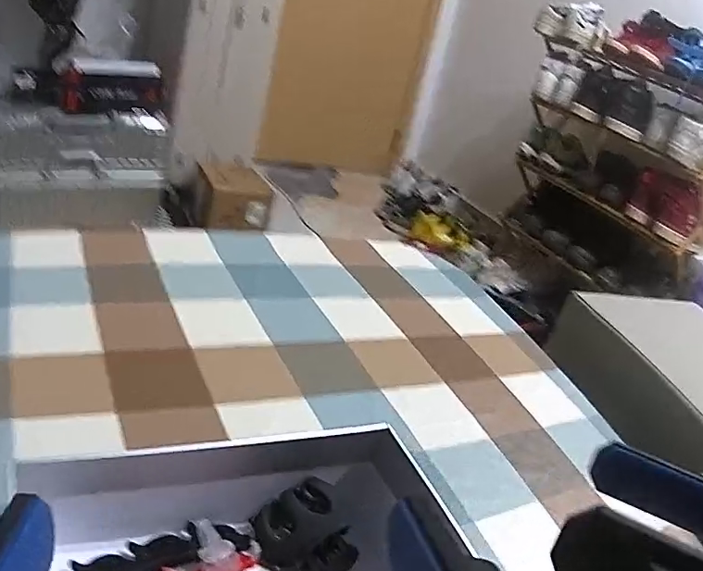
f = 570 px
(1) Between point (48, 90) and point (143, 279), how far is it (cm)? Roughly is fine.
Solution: 112
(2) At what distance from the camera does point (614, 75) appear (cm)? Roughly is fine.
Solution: 143
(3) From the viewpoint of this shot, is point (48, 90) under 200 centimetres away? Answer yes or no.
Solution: yes
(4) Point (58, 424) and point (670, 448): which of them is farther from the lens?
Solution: point (670, 448)
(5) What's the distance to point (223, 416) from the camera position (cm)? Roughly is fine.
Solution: 34
